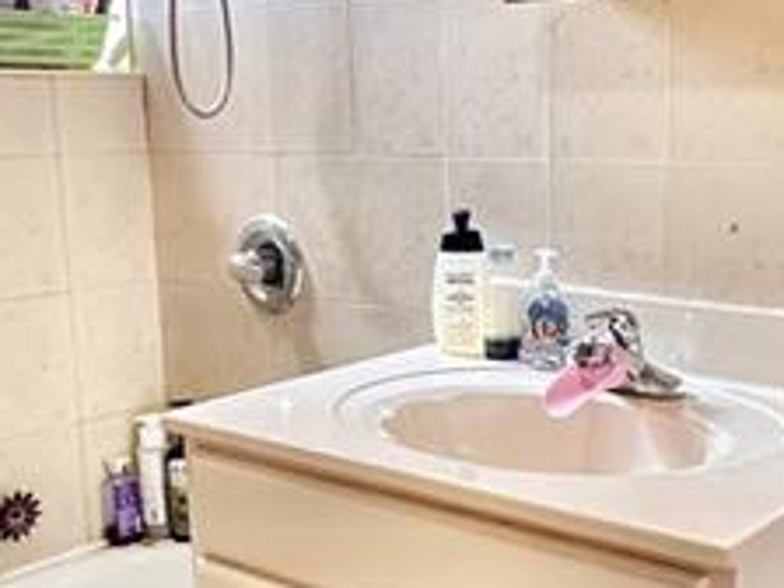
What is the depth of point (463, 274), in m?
1.541
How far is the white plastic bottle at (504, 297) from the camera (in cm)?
155.4
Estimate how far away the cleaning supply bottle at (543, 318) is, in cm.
150.1
